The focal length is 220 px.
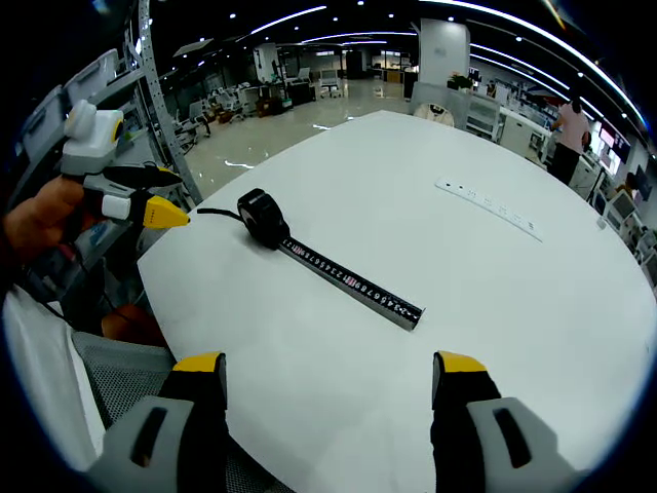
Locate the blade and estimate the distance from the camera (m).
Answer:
(350, 279), 0.287 m

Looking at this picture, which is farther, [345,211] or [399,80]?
[399,80]

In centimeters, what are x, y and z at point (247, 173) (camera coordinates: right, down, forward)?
(-23.3, -22.1, 53.7)

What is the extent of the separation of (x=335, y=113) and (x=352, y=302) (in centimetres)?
414.1

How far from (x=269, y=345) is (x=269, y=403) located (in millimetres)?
74

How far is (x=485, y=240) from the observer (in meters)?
0.328

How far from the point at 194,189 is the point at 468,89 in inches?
129.56

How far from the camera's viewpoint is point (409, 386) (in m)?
0.202

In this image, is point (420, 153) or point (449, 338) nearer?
point (449, 338)

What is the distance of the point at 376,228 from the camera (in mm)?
362

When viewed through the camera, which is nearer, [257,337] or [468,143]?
[257,337]

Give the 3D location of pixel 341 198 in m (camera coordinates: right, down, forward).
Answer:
(0.017, -0.108, 0.422)

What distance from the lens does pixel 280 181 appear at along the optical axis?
486 millimetres

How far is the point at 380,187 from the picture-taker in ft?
1.441

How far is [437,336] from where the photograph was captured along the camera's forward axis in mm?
236

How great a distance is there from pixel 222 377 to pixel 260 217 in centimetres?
25.7

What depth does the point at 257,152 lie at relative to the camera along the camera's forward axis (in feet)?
8.474

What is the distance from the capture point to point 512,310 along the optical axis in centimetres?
23.8
